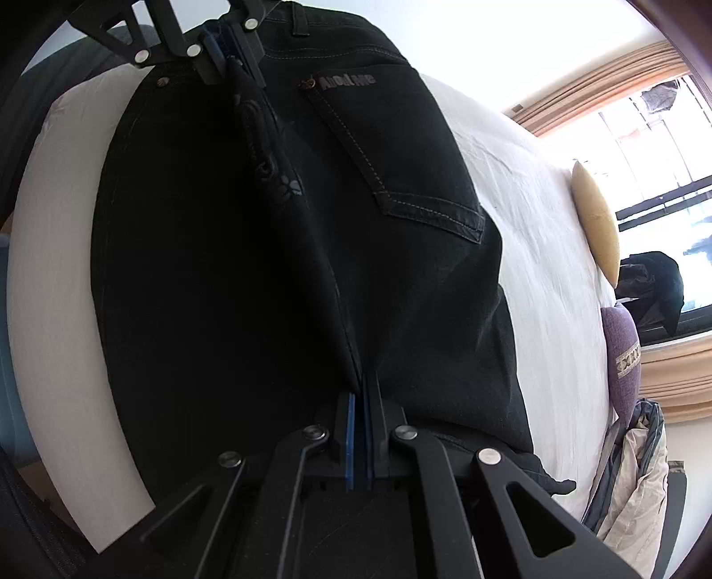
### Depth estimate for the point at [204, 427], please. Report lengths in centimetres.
11.2 centimetres

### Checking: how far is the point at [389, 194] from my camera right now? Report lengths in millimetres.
143 millimetres

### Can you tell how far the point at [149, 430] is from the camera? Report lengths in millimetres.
99 millimetres

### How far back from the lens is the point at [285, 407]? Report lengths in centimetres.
13.0 centimetres

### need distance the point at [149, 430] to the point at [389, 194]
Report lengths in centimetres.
18.3 centimetres

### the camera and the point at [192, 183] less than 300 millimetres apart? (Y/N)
Y

